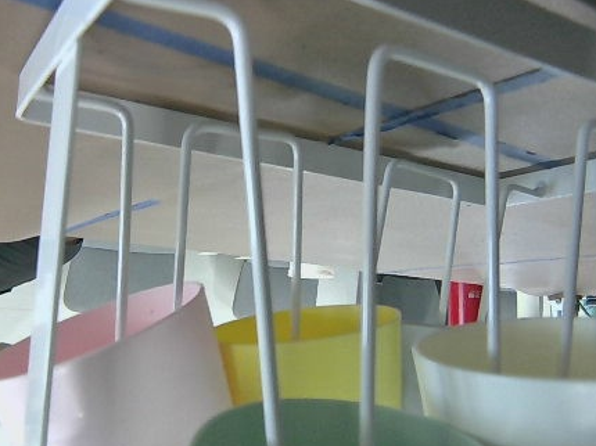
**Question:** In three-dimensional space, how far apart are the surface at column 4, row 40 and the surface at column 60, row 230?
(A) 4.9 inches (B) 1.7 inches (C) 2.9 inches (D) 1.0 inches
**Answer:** C

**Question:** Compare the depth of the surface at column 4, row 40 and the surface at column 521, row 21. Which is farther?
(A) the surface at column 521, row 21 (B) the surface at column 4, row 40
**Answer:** B

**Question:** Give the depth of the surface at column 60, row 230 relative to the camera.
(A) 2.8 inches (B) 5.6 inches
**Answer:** B

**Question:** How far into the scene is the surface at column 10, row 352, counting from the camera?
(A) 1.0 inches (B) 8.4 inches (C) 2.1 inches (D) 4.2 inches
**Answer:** B

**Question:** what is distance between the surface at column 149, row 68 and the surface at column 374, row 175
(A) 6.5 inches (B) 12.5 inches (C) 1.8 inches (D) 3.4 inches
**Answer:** D

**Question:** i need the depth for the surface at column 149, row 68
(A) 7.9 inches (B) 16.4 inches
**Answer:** A

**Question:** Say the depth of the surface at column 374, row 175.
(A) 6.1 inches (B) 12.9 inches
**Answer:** A

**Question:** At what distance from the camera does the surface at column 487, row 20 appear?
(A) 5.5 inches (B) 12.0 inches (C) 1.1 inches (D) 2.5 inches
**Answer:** A

